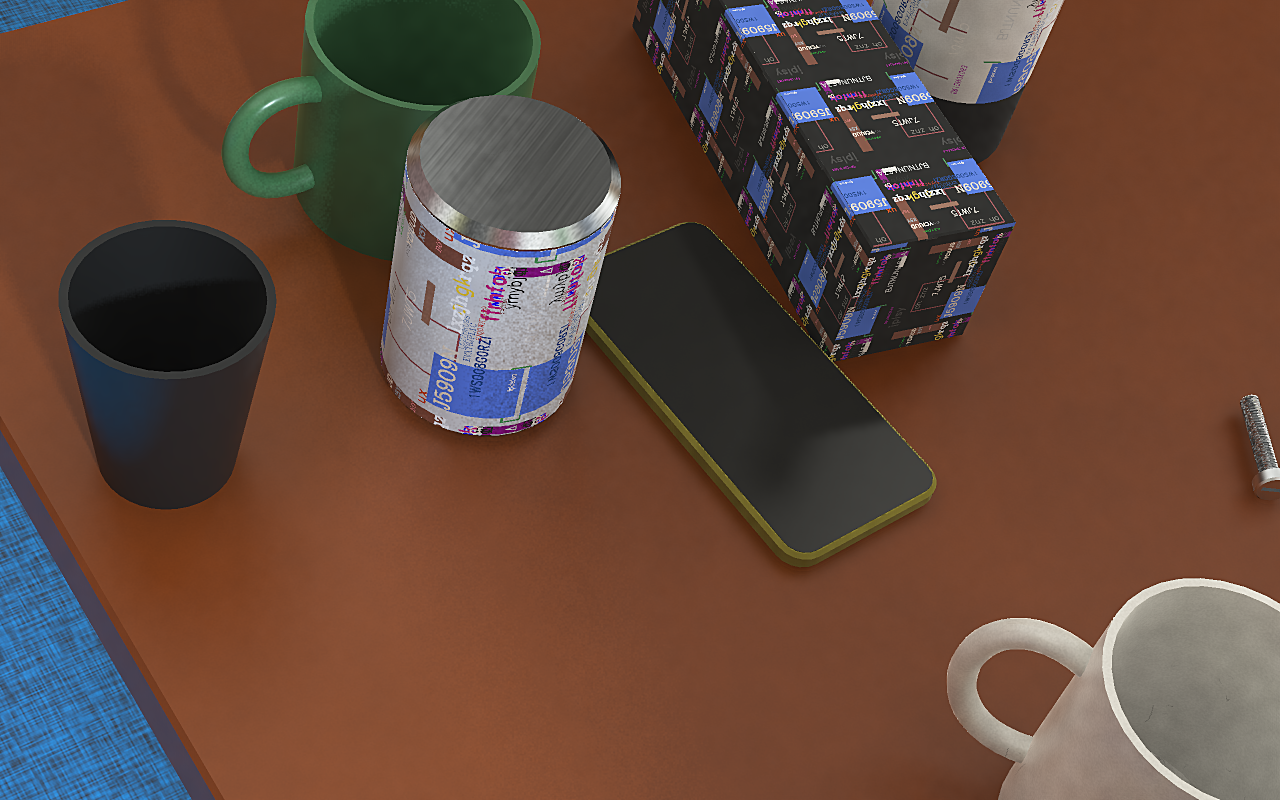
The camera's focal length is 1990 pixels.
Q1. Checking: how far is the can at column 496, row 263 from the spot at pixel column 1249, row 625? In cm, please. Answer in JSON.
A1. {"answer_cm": 27.2}

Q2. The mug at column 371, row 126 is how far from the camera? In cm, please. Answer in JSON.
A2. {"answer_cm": 73.5}

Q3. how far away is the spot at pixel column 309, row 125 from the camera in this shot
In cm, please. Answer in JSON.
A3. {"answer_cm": 76.2}

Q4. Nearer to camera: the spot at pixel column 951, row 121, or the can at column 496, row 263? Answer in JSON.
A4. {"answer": "can at column 496, row 263"}

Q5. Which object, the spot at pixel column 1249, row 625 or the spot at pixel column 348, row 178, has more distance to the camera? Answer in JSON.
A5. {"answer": "spot at pixel column 348, row 178"}

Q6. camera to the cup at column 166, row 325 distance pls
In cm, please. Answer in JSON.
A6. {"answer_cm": 69.4}

